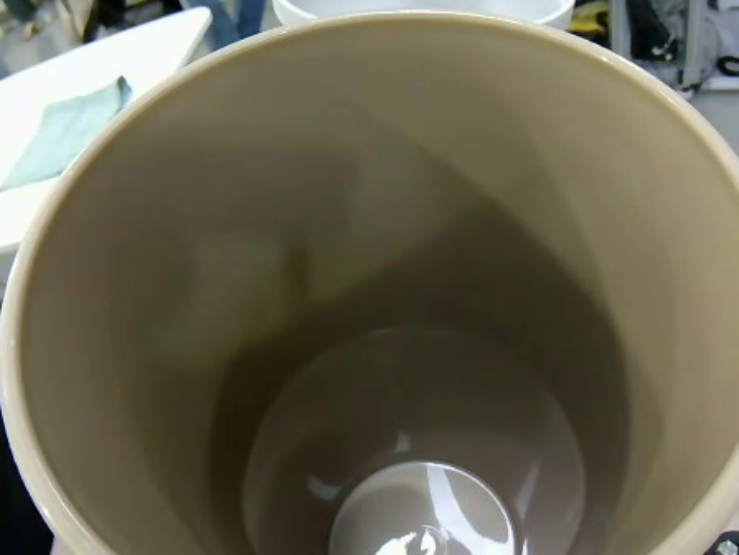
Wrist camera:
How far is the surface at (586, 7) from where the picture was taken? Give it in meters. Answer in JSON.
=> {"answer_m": 1.882}
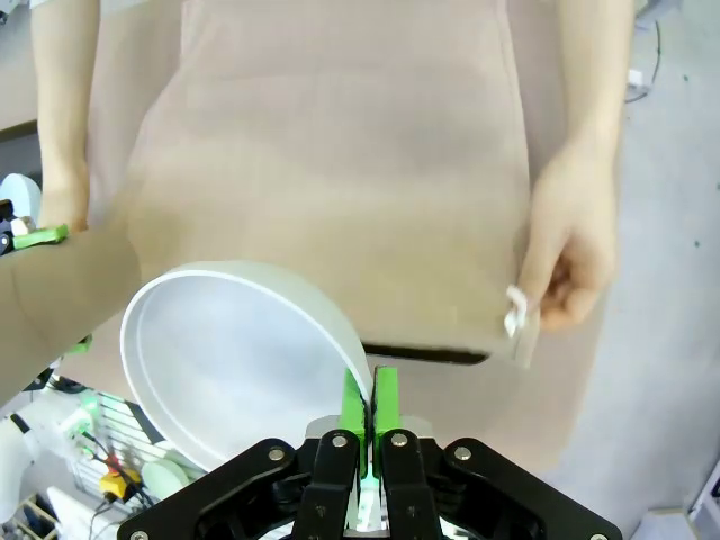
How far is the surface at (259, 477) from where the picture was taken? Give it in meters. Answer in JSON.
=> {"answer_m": 0.092}
